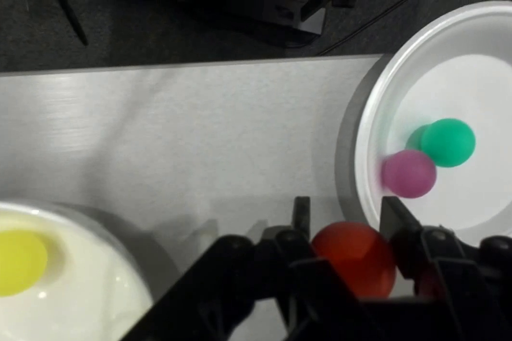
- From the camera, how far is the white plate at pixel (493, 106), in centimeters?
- Maybe 31.0 centimeters.
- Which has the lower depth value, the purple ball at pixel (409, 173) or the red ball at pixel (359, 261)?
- The red ball.
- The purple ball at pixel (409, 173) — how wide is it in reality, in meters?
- Roughly 0.044 meters.
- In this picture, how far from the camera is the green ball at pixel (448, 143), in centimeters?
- It's about 27.5 centimeters away.
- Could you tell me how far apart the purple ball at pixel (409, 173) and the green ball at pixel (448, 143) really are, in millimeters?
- Approximately 41 millimeters.
